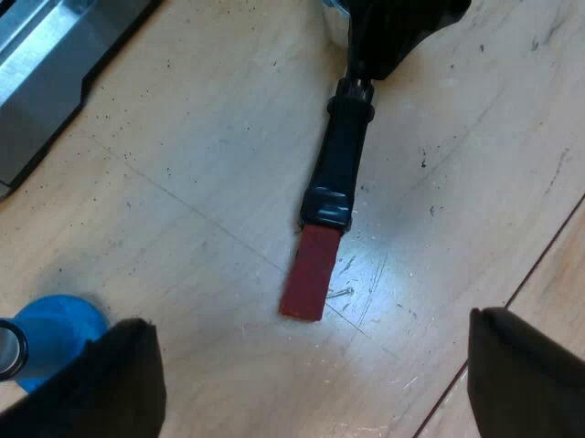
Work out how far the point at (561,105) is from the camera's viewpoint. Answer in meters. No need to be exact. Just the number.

0.31

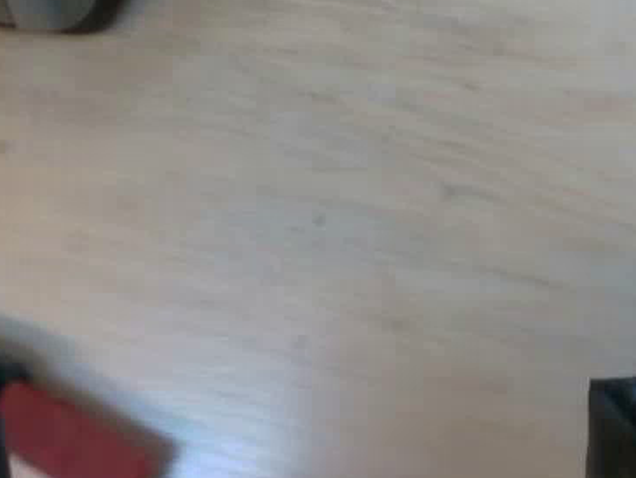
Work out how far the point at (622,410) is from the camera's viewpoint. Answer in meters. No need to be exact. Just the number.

0.10

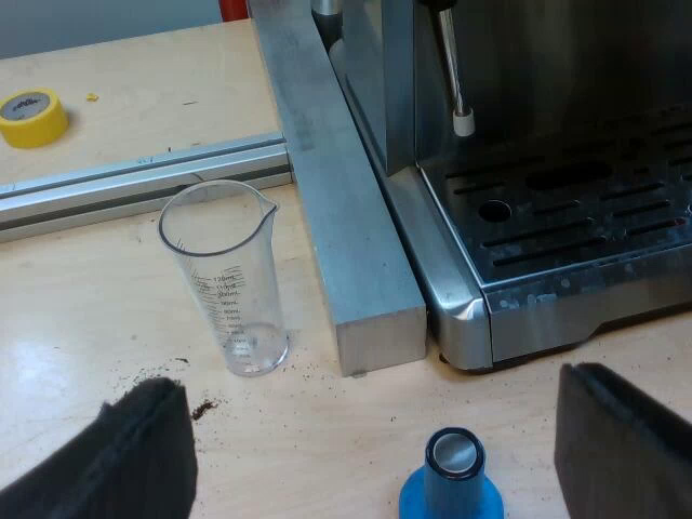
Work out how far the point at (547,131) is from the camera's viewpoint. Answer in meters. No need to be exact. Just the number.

0.43

